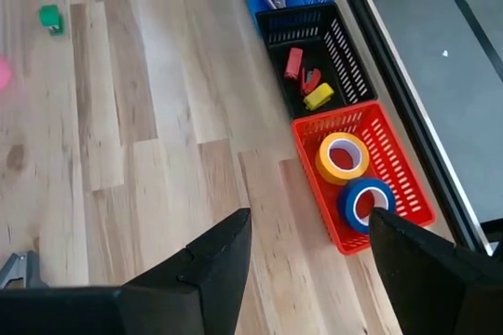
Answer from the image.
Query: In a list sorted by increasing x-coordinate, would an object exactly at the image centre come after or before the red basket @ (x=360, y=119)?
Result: Before
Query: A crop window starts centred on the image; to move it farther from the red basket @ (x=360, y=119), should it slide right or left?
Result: Left
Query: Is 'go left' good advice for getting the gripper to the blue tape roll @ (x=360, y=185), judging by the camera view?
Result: No
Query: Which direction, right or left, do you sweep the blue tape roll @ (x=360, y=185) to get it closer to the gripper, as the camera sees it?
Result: Left
